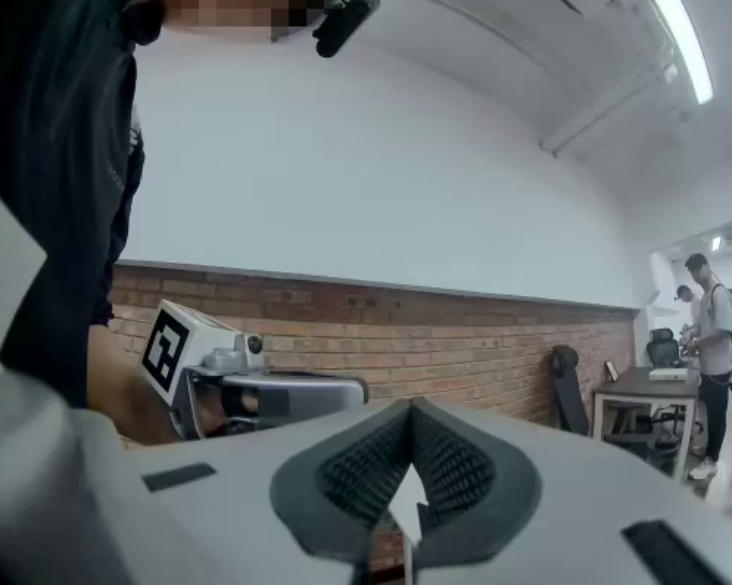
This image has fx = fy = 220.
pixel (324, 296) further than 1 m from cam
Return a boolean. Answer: false
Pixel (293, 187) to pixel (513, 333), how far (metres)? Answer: 1.232
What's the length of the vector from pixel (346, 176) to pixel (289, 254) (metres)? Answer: 0.384
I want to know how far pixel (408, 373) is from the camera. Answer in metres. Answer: 0.863
